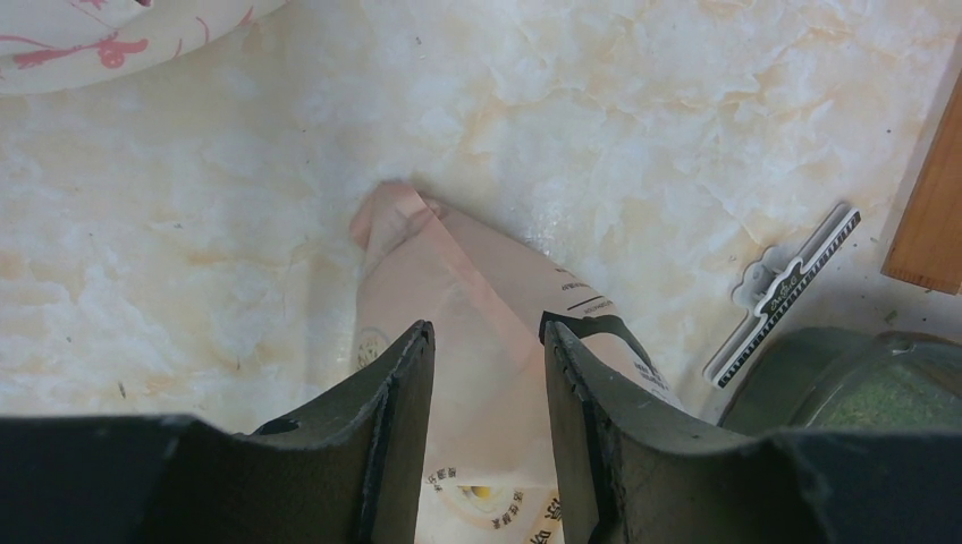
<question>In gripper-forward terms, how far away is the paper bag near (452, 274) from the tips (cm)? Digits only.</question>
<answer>4.9</answer>
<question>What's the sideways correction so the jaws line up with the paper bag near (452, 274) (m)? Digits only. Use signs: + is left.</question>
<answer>+0.015</answer>
